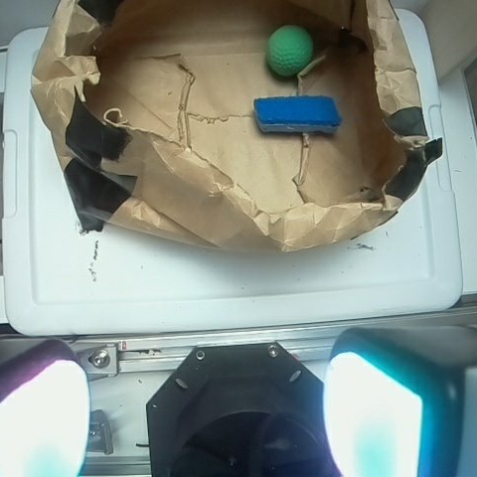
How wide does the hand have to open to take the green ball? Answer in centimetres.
approx. 4.6 centimetres

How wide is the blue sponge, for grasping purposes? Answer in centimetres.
approx. 3.2 centimetres

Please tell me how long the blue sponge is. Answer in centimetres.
approx. 7.5 centimetres

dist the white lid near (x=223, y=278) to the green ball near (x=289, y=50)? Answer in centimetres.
approx. 21.4 centimetres

